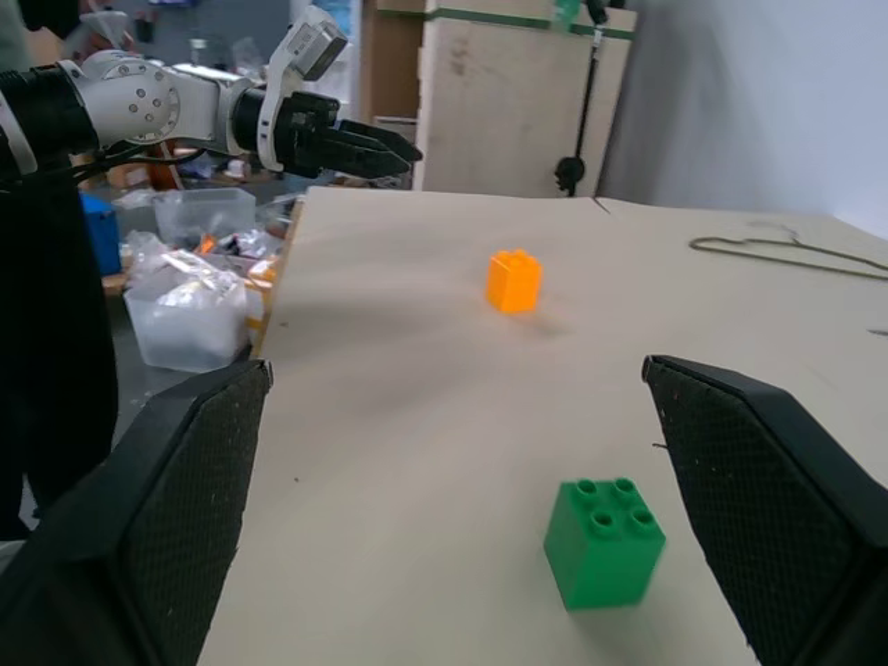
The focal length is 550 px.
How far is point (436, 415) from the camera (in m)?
0.317
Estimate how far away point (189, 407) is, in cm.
7.4
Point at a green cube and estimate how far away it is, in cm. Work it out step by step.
Location: (605, 540)
Edge pixels: (598, 481), (611, 605)
Size in the image = sqrt((611 - 598)^2 + (605 - 481)^2) = 125 px
Actual size: about 4.9 cm
Depth = focal length * actual size / size in the image = 550 * 4.9 / 125 = 21.6 cm
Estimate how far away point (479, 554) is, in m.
0.234
